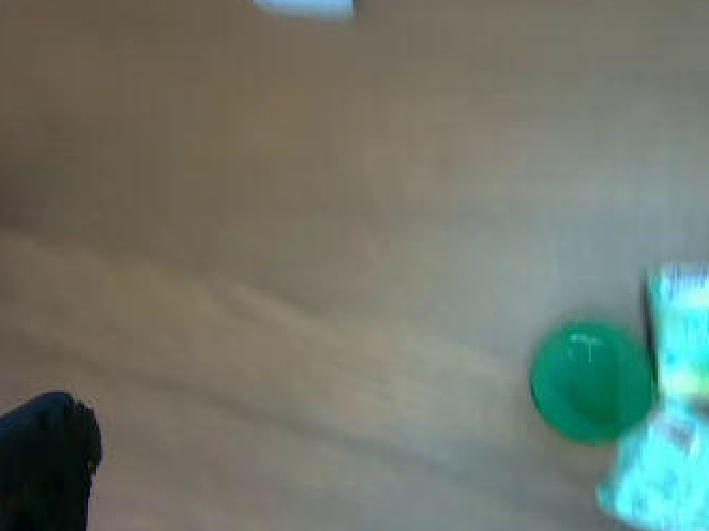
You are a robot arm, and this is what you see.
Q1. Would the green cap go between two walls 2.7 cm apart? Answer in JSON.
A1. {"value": false}

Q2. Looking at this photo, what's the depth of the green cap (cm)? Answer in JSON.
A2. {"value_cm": 36.5}

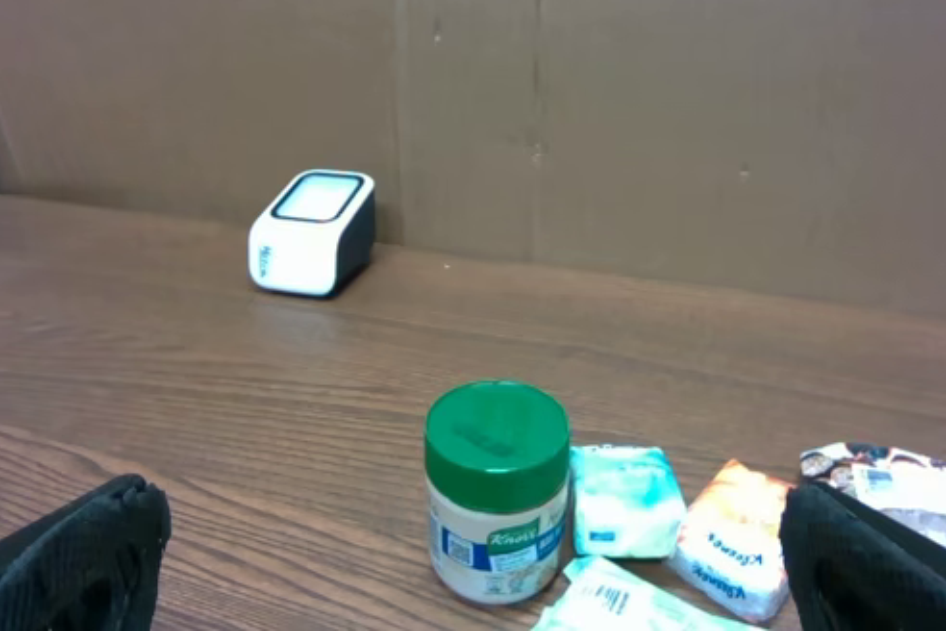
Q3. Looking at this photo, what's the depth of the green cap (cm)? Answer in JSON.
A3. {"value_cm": 27.5}

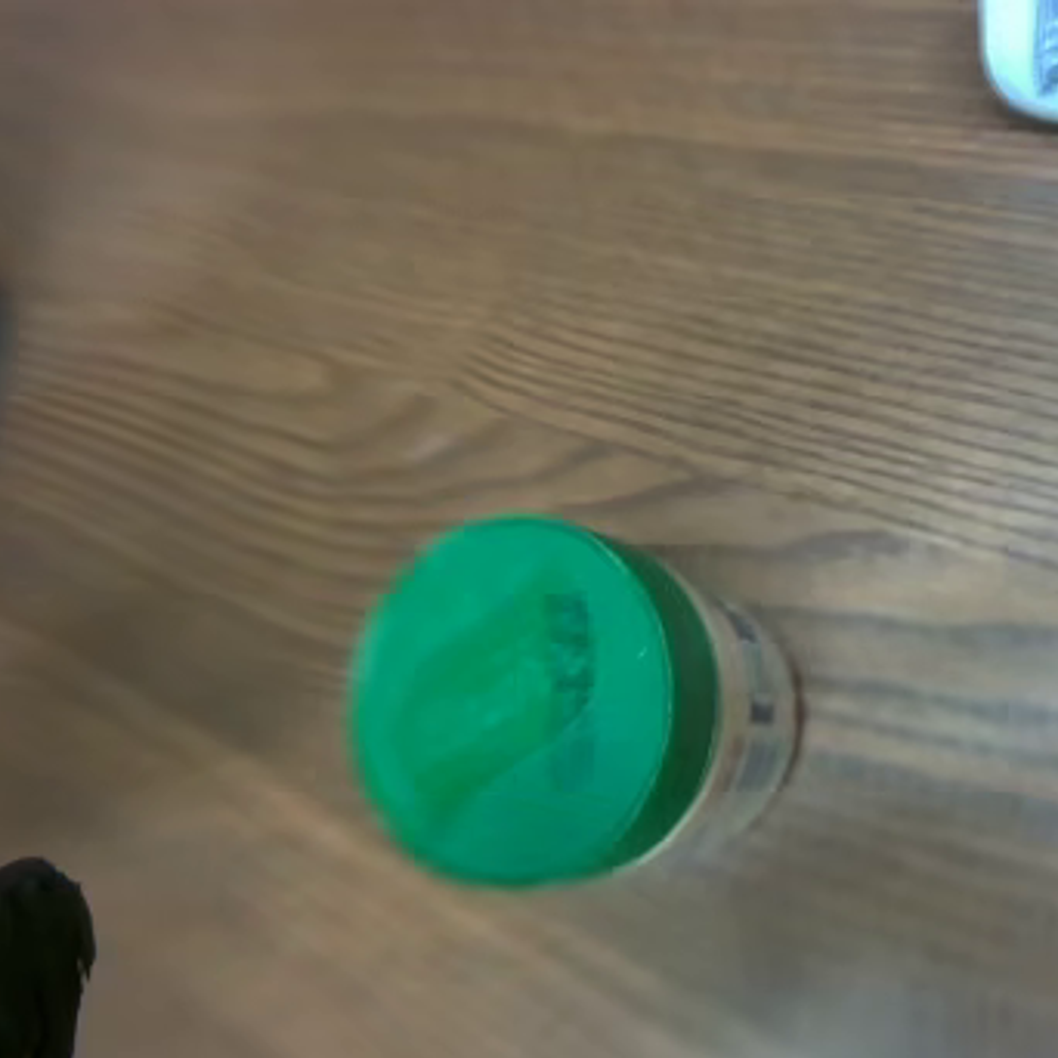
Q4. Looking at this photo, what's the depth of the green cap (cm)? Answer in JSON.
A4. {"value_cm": 17.5}

